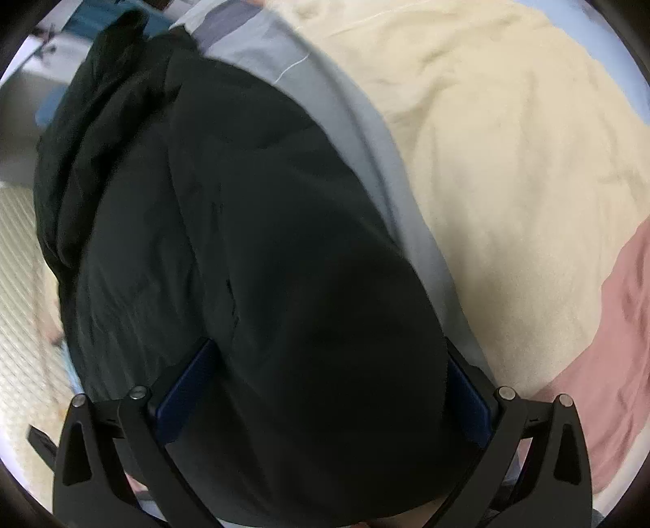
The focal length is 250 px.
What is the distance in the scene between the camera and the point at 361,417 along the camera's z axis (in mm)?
65

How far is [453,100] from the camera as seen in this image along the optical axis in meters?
0.088

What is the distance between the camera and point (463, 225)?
0.081 metres

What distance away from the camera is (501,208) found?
76mm

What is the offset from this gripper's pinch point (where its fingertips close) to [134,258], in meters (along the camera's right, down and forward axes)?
(-0.124, -0.043, 0.002)

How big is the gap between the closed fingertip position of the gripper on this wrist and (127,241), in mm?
146

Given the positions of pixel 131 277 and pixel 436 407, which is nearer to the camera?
pixel 436 407

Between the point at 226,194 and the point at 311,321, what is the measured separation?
0.064m

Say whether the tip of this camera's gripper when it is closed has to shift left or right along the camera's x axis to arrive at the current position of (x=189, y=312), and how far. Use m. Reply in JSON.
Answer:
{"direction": "left", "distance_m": 0.071}

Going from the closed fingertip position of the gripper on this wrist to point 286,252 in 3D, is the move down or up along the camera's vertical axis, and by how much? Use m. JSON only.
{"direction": "up", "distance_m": 0.042}

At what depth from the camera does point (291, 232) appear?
0.280 feet

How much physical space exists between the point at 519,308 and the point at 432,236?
44 mm

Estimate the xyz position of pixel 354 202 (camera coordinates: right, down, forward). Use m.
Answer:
(0.012, -0.025, 0.092)

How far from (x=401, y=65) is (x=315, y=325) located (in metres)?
0.136

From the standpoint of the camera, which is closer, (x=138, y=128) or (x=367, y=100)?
(x=367, y=100)

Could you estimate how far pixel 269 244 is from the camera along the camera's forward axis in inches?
3.42

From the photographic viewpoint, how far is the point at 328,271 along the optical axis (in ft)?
0.261

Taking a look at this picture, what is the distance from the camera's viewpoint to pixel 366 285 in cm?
7.8

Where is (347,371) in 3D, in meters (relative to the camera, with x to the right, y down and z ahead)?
(0.008, 0.031, 0.071)

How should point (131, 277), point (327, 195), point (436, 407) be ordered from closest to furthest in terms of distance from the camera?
point (436, 407) → point (327, 195) → point (131, 277)

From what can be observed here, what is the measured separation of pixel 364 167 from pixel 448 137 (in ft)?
0.134

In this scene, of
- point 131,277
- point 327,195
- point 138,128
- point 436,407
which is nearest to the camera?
point 436,407

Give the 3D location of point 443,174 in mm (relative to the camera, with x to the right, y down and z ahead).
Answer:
(48, -37, 86)

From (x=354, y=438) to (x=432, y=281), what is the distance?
0.201 feet

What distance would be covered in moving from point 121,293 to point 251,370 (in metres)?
0.133

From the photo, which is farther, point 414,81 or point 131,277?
point 131,277

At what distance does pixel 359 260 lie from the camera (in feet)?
0.262
